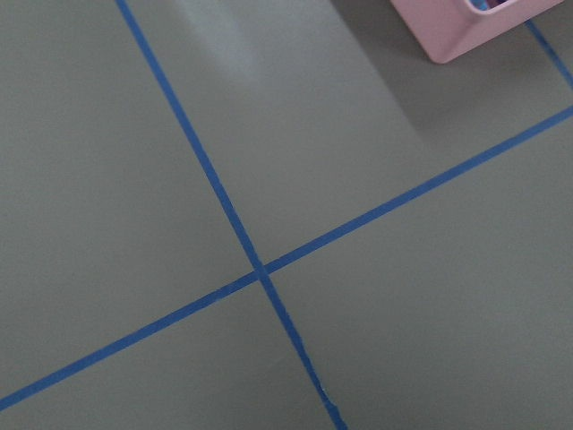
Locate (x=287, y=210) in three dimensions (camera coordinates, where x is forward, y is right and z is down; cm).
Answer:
(42.3, 0.1, -0.8)

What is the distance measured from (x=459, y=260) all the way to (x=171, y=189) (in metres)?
0.300

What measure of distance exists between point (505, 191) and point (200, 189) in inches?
12.41

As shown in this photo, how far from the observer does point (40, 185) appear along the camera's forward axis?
420 millimetres

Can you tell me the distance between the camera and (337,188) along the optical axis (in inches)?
16.87

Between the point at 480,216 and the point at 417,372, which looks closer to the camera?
the point at 417,372

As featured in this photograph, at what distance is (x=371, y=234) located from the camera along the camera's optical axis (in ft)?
1.384

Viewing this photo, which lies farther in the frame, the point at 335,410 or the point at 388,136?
the point at 388,136

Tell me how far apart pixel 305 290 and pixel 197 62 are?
0.267 m

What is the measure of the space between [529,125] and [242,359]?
1.269 feet

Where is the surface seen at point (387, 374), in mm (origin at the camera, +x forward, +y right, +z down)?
(399, 96, 151)

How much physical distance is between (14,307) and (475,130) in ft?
1.638

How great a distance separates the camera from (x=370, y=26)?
0.461 meters

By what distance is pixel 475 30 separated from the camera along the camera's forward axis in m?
0.382

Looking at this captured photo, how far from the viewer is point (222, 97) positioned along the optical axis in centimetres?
44.2

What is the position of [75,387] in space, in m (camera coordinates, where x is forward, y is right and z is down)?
(0.389, -0.198, 0.159)

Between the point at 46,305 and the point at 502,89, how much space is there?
0.521 metres

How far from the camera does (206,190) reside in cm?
42.4

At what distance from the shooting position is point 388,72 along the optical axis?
1.483 ft

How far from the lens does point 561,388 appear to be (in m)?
0.402
